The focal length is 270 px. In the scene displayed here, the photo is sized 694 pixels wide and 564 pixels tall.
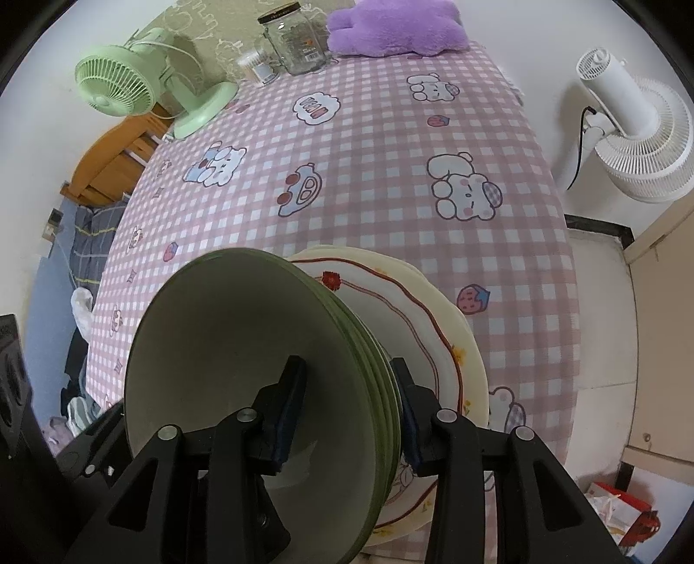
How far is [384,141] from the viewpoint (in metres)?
0.244

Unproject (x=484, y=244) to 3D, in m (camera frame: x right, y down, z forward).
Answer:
(0.111, -0.042, 0.188)

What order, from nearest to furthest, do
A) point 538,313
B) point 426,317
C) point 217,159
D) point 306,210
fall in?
1. point 426,317
2. point 538,313
3. point 306,210
4. point 217,159

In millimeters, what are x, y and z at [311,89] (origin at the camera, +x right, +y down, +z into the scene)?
(-51, -320, 318)

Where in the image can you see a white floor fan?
(625,135)

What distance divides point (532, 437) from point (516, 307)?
0.436 ft

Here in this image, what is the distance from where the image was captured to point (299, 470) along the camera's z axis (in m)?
0.113

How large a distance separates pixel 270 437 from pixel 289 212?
22.3 centimetres

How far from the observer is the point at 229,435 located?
0.066 meters

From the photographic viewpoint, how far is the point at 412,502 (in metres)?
0.112

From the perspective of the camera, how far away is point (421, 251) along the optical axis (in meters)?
0.202

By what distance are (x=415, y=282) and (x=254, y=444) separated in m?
0.118

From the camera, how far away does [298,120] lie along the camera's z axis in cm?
29.4

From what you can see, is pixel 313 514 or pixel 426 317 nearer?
pixel 313 514

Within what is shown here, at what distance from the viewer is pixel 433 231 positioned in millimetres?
204

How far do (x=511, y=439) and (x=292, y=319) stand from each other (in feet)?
0.303

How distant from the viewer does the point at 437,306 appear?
0.144 meters

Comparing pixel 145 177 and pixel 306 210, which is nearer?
pixel 306 210
